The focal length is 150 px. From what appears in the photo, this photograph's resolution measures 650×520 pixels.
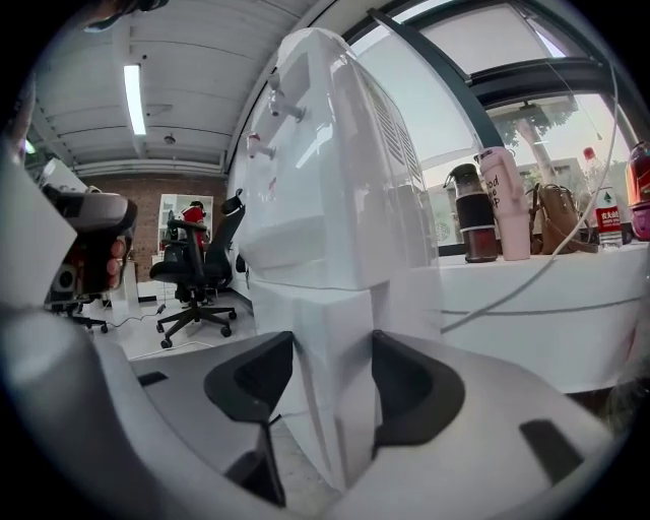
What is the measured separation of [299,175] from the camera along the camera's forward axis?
150mm

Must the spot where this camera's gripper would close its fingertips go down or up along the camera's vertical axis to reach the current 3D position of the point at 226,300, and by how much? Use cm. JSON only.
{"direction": "down", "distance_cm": 48.6}

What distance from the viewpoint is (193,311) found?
0.854 m

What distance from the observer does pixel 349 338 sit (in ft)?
0.279

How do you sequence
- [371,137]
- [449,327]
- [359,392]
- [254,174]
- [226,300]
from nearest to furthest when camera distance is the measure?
1. [359,392]
2. [371,137]
3. [449,327]
4. [254,174]
5. [226,300]

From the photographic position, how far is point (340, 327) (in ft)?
0.271

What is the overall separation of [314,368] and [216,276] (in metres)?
1.124

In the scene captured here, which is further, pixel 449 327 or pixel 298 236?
pixel 449 327

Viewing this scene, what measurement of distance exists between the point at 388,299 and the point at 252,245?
14.9 centimetres

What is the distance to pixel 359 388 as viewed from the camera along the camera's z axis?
0.087 m

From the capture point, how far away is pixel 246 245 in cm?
17.4

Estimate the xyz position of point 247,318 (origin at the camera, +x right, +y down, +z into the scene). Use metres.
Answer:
(-0.682, 0.501, 1.147)

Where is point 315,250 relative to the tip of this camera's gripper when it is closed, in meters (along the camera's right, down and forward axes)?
(-0.004, -0.059, 0.013)

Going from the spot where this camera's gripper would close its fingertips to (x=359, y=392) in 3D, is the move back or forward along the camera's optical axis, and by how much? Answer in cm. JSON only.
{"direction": "back", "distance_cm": 1.9}

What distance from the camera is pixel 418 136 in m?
0.534

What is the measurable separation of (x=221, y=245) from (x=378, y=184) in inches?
47.16

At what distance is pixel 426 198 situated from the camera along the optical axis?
24.8cm

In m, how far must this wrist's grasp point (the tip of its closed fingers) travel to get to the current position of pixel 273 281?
0.085

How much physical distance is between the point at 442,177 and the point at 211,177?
3.840 meters

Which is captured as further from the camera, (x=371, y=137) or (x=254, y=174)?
(x=254, y=174)

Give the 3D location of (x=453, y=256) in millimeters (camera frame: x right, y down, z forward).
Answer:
(422, -7, 441)

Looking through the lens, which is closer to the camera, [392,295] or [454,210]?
[392,295]

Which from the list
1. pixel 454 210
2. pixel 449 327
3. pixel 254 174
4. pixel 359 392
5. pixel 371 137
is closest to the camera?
pixel 359 392

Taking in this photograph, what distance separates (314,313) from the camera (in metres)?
0.087

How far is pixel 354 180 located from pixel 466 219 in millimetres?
353

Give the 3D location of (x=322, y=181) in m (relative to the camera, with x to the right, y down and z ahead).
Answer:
(-0.006, -0.063, 0.119)

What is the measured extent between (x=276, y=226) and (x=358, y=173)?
8.1cm
